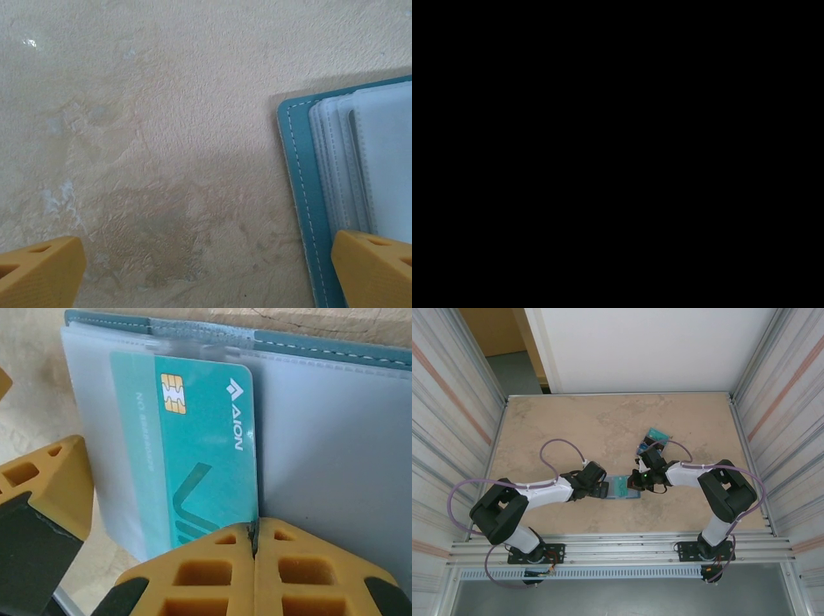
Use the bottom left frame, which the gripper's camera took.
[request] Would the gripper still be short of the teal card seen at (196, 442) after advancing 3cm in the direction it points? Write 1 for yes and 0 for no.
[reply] 0
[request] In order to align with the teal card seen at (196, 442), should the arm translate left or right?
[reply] left
